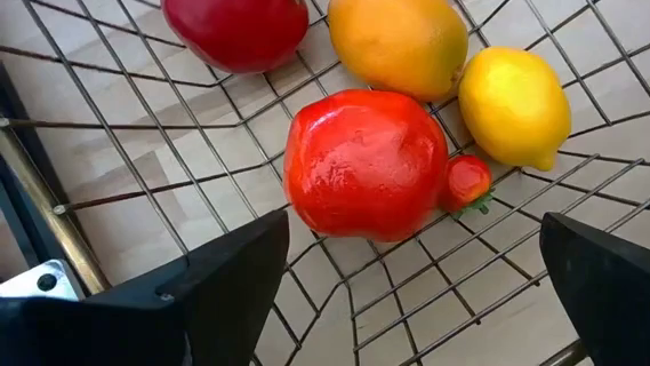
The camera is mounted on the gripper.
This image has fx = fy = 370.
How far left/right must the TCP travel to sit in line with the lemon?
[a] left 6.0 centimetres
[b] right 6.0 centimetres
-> b
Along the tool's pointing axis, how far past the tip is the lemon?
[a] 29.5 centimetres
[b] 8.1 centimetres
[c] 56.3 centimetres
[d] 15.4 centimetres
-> b
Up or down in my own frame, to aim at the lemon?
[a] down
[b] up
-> b
